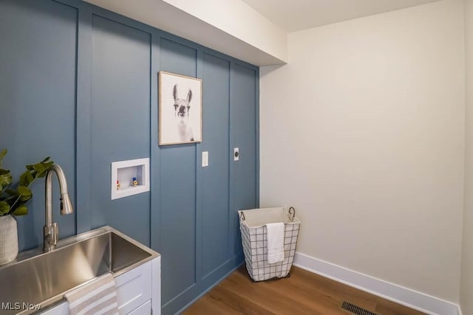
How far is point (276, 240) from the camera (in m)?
2.250
